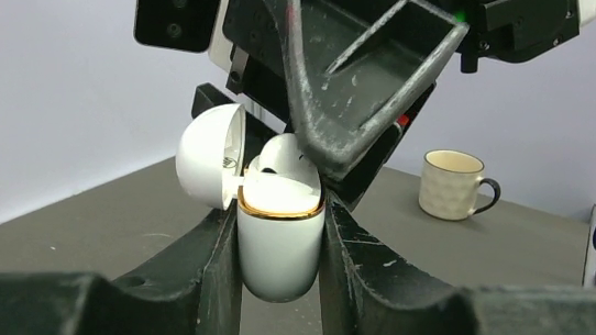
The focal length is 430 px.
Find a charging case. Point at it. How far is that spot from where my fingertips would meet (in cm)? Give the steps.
Where the fingertips would meet: at (280, 201), depth ≈ 14.9 cm
Charging case: at (276, 191), depth ≈ 11.5 cm
Ahead = object depth - fingertip depth = 11.5 - 14.9 = -3.4 cm
Right of the fingertips ≈ -0.1 cm
Down from the fingertips ≈ -0.7 cm
Distance = sqrt(ahead^2 + right^2 + down^2) = sqrt((-3.4)^2 + (-0.1)^2 + (-0.7)^2) = 3.5 cm
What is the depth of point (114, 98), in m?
0.778
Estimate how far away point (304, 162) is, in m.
0.122
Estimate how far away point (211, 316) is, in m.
0.074
